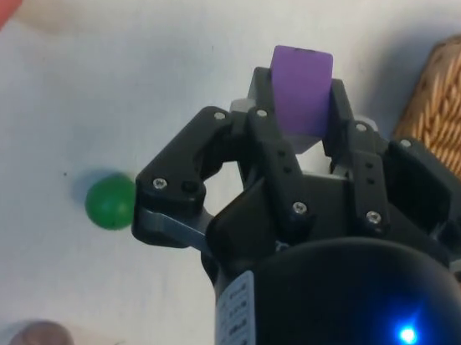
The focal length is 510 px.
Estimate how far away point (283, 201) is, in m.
0.14
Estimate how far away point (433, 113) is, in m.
0.32
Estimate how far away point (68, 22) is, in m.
0.33
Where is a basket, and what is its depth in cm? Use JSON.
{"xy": [452, 132], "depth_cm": 40.0}
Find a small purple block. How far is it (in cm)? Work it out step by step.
Position in the image: (301, 72)
Endpoints: (296, 134), (303, 49)
Size in the image = √((303 − 296)² + (134 − 49)²) = 85 px
Physical size ≈ 3.8 cm
Depth = focal length × physical size ÷ size in the image = 510 × 3.8 ÷ 85 = 22.8 cm
